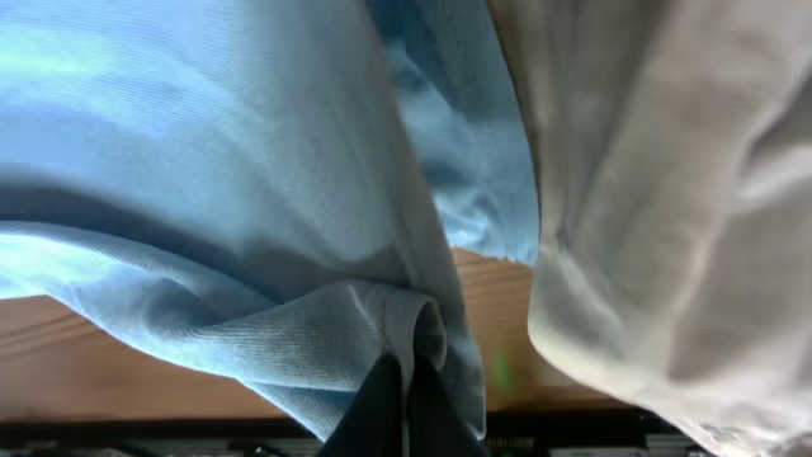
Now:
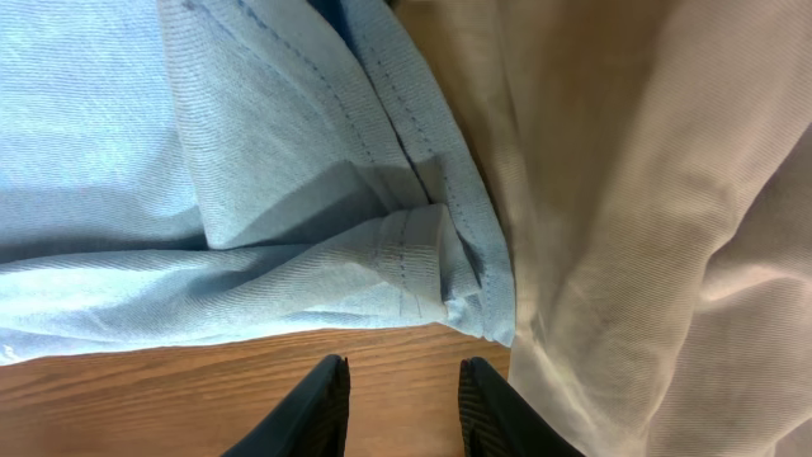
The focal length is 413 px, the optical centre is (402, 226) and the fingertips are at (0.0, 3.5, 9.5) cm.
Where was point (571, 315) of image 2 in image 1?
[602, 203]
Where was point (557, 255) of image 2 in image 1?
[590, 140]
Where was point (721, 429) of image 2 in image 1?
[751, 320]
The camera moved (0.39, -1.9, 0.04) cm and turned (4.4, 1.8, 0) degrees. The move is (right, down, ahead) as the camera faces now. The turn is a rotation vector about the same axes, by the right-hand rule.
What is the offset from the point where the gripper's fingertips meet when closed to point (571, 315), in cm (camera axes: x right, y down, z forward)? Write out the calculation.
Same point in image 1: (602, 203)
Lens distortion: small
With the camera's turn undone = (602, 203) rotated by (-4.4, -1.8, 0) degrees = (586, 235)
Parallax in y = 235 - 315 = -80 px
Pixels from centre = 235 - 226 = 9 px
Depth = (focal length · move down - pixels from centre · move ahead) / parallax = (413 · (-1.9) - 9 · 0.04) / (-80) = (-784.7 - 0.36) / (-80) = -785.06 / (-80) = 9.8 cm
Right of the camera = (x - centre x) · depth / focal length = (571 - 402) · 9.8 / 413 = 4.0 cm
Down from the camera = (y - centre y) · depth / focal length = (315 - 226) · 9.8 / 413 = 2.1 cm
From the fingertips = (right, down, depth) - fingertips = (4.0, 2.1, 9.8) - (0.0, 3.5, 9.5) = (4.0, -1.4, 0.3) cm
Would the fingertips close on that exact spot? maybe
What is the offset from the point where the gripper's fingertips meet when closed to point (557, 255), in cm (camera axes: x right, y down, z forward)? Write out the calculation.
Same point in image 1: (590, 140)
Lens distortion: small
With the camera's turn undone = (590, 140) rotated by (-4.4, -1.8, 0) degrees = (572, 174)
Parallax in y = 174 - 255 = -81 px
Pixels from centre = 174 - 226 = -52 px
Depth = (focal length · move down - pixels from centre · move ahead) / parallax = (413 · (-1.9) - (-52) · 0.04) / (-81) = (-784.7 - (-2.08)) / (-81) = -782.62 / (-81) = 9.7 cm
Right of the camera = (x - centre x) · depth / focal length = (557 - 402) · 9.7 / 413 = 3.6 cm
Down from the camera = (y - centre y) · depth / focal length = (255 - 226) · 9.7 / 413 = 0.7 cm
From the fingertips = (right, down, depth) - fingertips = (3.6, 0.7, 9.7) - (0.0, 3.5, 9.5) = (3.6, -2.8, 0.2) cm
Would the fingertips close on that exact spot? no
